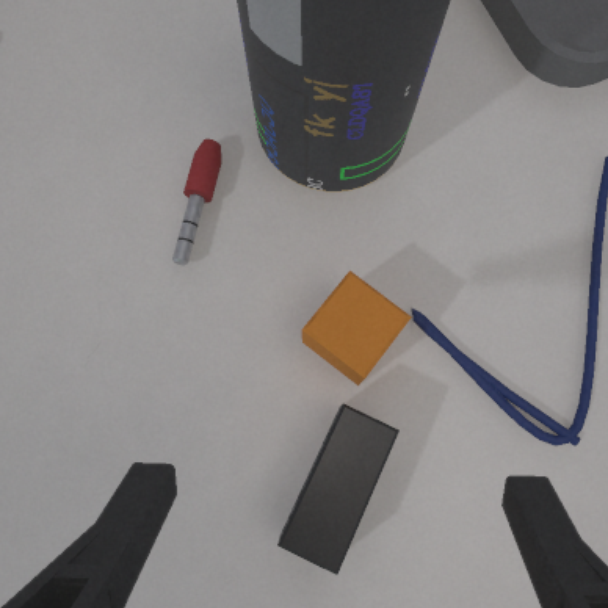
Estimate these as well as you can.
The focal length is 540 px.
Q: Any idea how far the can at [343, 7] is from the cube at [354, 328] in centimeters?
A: 10.1
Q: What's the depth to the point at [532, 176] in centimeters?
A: 23.7
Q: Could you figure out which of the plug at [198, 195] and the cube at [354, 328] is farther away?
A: plug
